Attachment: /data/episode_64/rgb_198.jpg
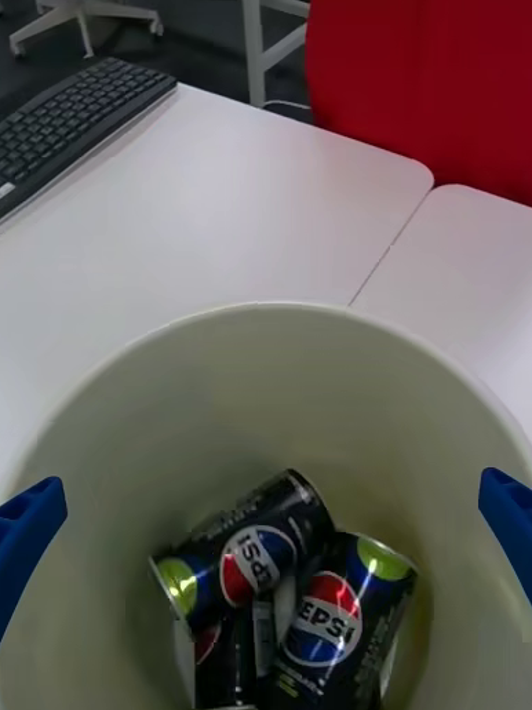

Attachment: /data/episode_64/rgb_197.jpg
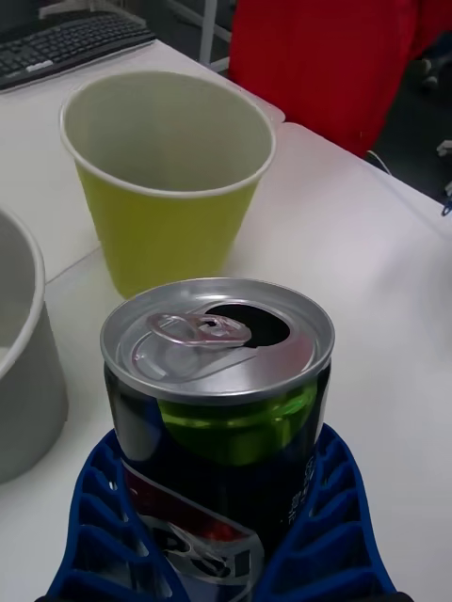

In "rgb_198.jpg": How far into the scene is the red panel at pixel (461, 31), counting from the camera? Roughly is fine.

I'd estimate 54 cm.

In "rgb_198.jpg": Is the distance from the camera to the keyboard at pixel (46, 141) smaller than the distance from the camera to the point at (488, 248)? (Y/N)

N

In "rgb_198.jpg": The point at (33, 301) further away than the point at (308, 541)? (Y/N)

Y

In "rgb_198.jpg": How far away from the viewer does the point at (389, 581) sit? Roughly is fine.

Looks like 29 cm.

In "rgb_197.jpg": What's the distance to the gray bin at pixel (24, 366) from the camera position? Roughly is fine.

It's 24 cm away.

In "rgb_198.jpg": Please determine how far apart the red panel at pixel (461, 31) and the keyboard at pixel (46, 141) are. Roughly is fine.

Estimated: 51 cm.

